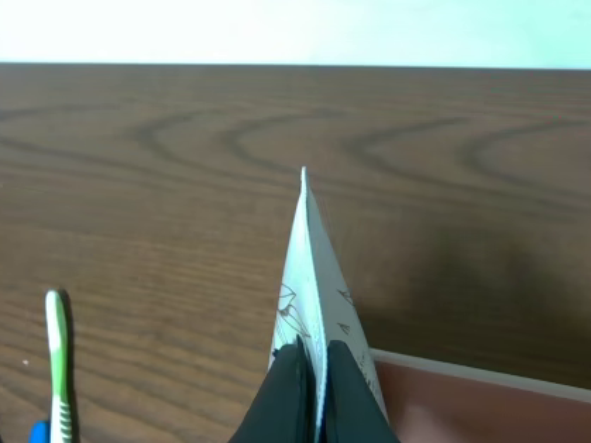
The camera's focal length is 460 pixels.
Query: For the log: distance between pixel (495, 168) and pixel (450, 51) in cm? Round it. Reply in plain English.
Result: The distance of pixel (495, 168) from pixel (450, 51) is about 12 cm.
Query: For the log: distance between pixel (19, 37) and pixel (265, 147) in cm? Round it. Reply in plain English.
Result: The distance separating pixel (19, 37) and pixel (265, 147) is roughly 32 cm.
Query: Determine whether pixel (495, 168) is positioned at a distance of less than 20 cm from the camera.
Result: Nope.
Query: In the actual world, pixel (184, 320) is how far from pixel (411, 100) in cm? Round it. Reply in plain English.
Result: The distance from pixel (184, 320) to pixel (411, 100) is 26 cm.
